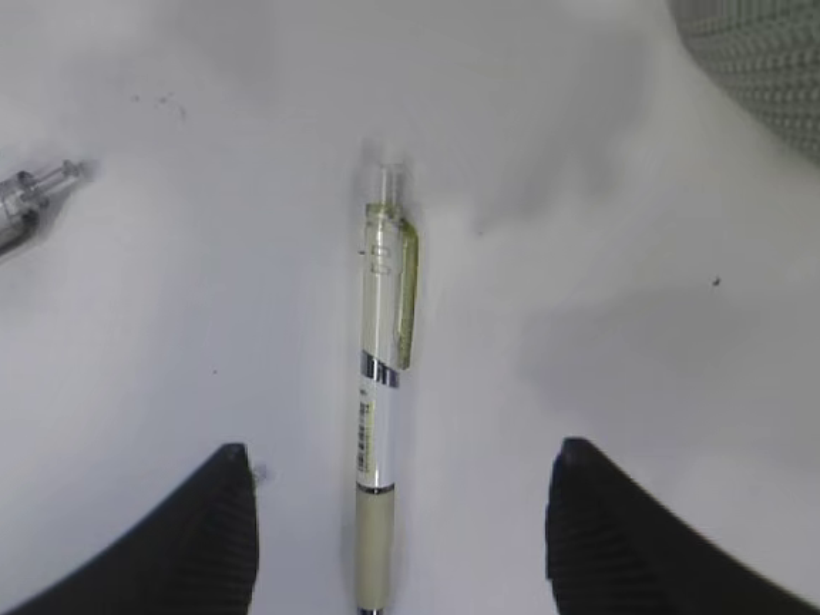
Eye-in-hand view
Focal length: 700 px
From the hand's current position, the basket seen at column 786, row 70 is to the right.
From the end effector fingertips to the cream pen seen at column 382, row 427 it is 8.8 centimetres.
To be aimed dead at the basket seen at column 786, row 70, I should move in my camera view up.
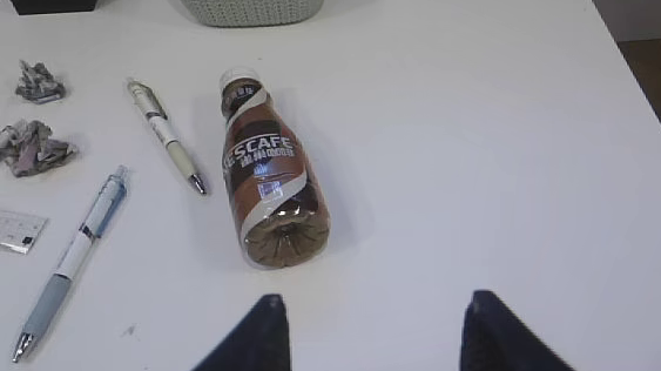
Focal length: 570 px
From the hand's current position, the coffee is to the left.
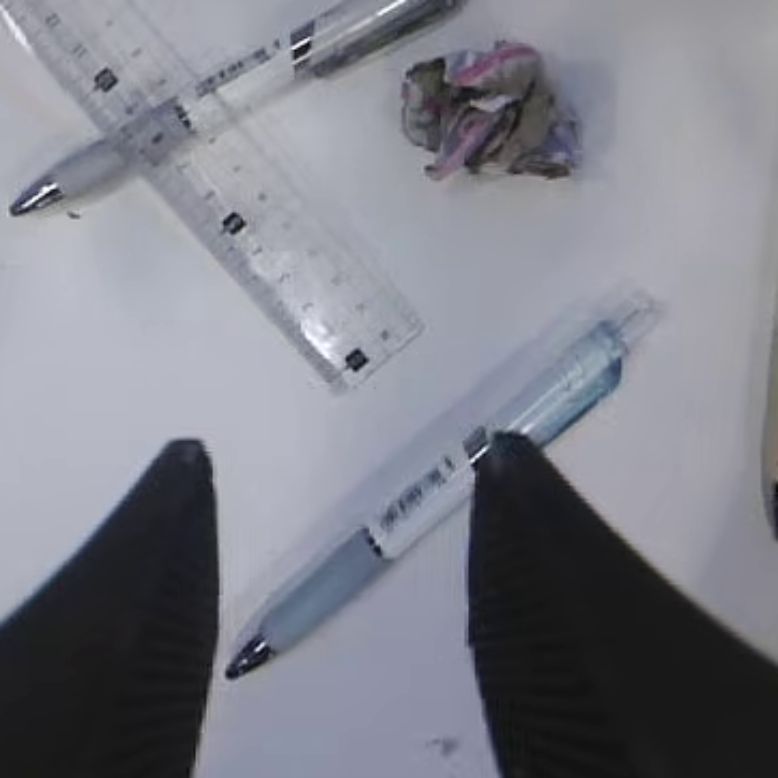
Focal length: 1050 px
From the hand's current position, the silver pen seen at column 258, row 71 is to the left.
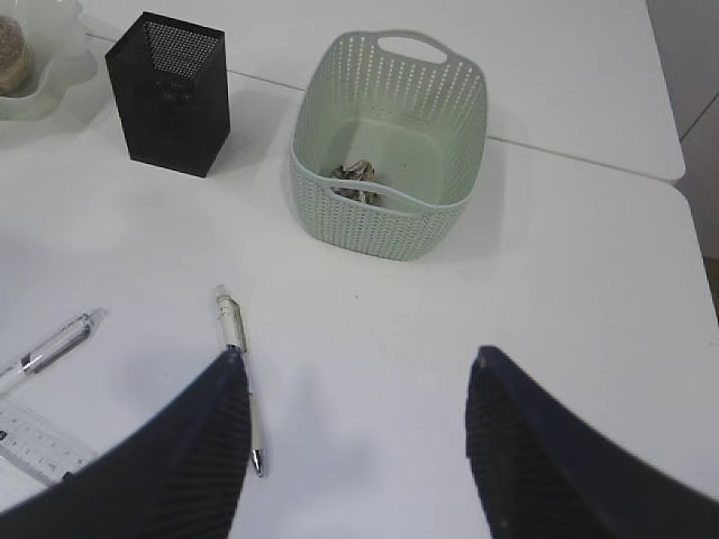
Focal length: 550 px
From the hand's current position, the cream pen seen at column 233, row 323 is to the left.
